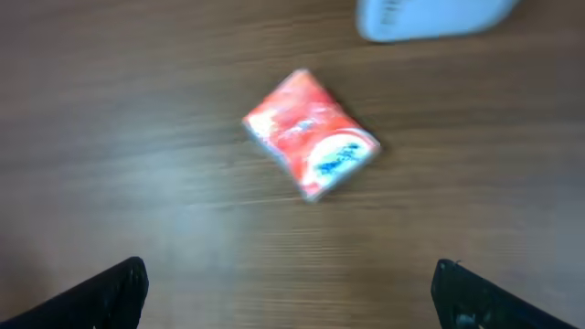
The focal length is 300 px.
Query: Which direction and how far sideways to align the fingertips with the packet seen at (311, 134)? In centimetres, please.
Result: 1.3 centimetres to the right
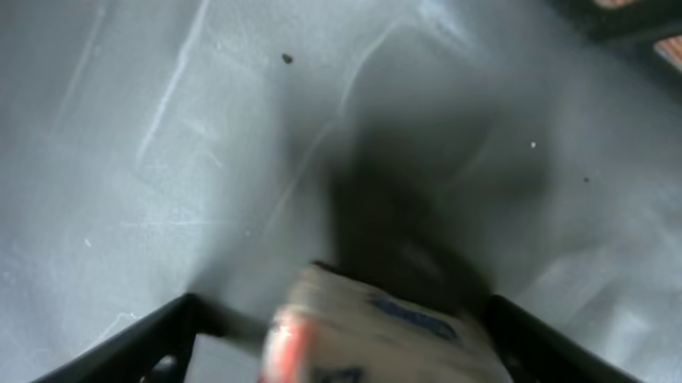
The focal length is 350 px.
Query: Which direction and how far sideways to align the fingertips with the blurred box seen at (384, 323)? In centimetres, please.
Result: 1.0 centimetres to the right
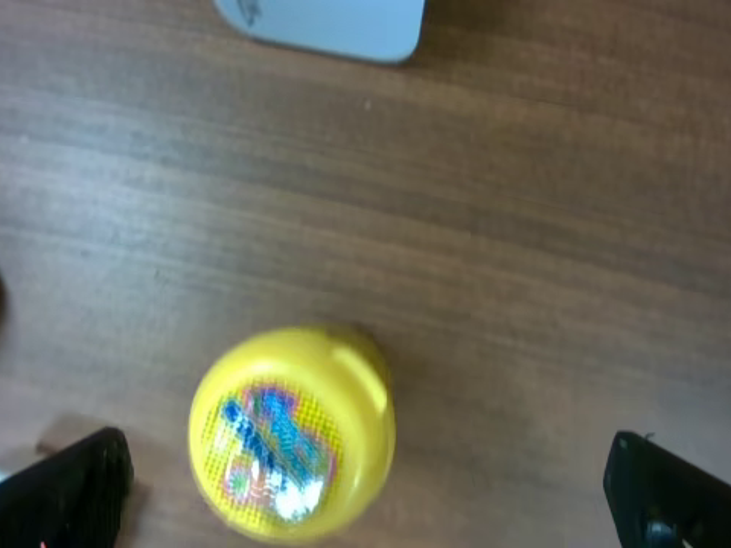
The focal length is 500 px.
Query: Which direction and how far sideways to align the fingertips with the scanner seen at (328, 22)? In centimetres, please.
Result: 1.7 centimetres to the left
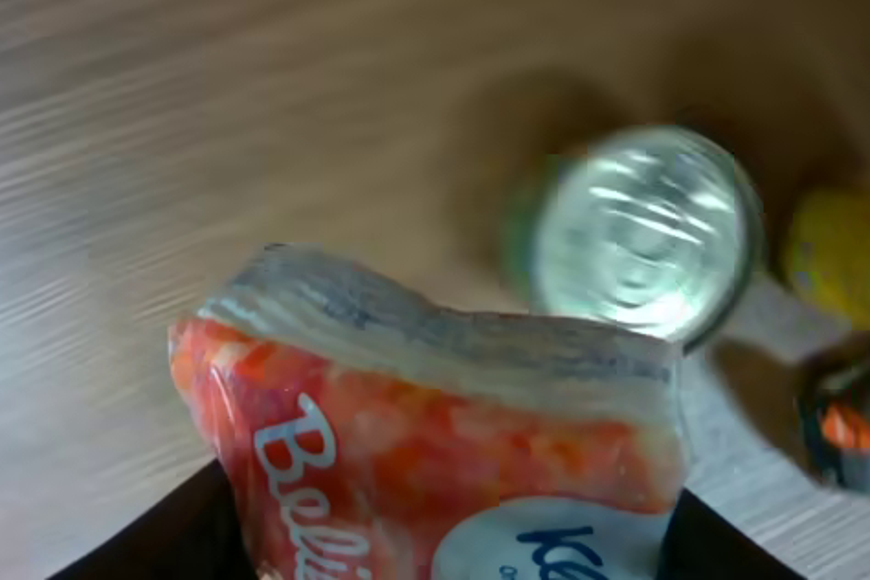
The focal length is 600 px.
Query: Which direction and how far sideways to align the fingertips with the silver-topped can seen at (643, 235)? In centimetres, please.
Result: 6.5 centimetres to the right
